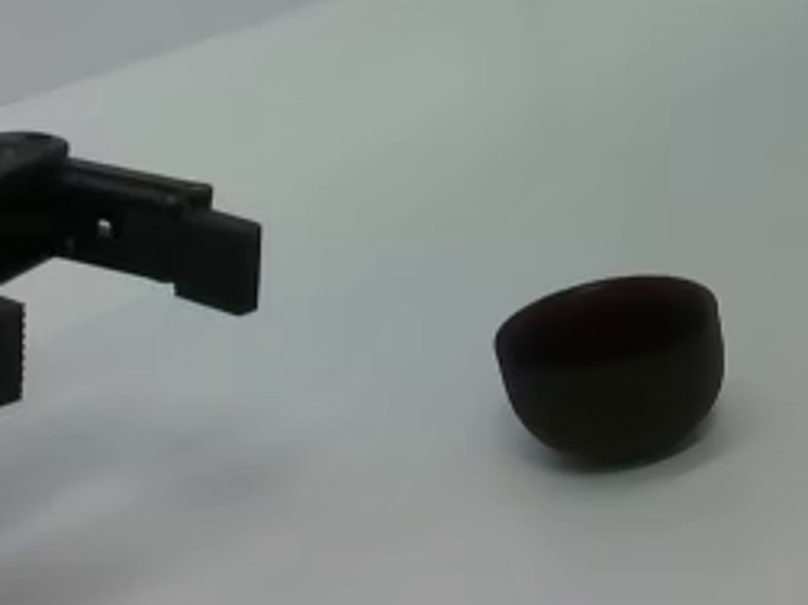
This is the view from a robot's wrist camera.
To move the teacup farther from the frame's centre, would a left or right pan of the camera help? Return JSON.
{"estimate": "left"}
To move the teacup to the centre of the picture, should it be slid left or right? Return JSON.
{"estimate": "left"}
